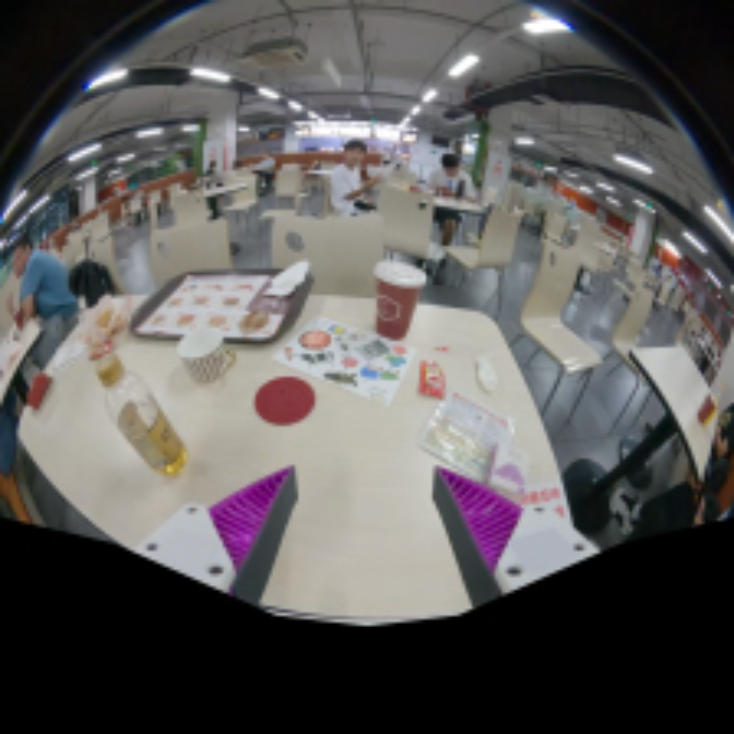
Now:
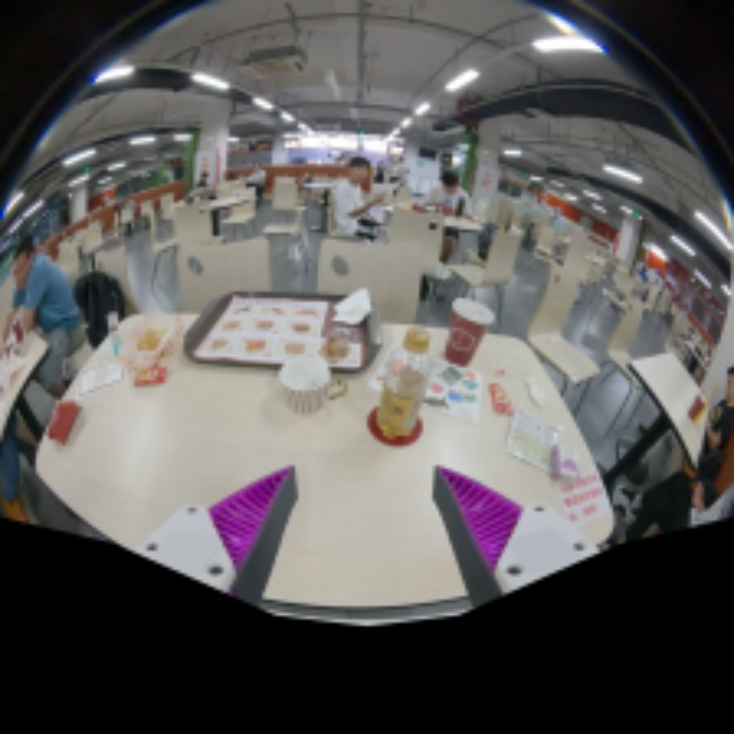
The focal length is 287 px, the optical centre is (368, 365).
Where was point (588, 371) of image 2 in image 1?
[587, 361]
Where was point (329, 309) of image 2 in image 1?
[266, 283]
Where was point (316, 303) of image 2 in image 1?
[257, 277]
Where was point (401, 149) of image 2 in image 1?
[414, 136]
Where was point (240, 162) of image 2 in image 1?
[251, 150]
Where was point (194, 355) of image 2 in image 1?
[136, 330]
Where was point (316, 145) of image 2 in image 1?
[327, 133]
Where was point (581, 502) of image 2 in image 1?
hidden
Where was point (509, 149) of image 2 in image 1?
[521, 137]
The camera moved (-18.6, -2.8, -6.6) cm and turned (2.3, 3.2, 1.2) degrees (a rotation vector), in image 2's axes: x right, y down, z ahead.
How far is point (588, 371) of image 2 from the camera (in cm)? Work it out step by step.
Same point in image 1: (587, 361)
Lens distortion: too large to triangulate
Depth by eye ≈ 118.3 cm
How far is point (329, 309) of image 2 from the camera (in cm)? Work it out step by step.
Same point in image 1: (266, 283)
Lens distortion: too large to triangulate
Depth by eye ≈ 70.0 cm
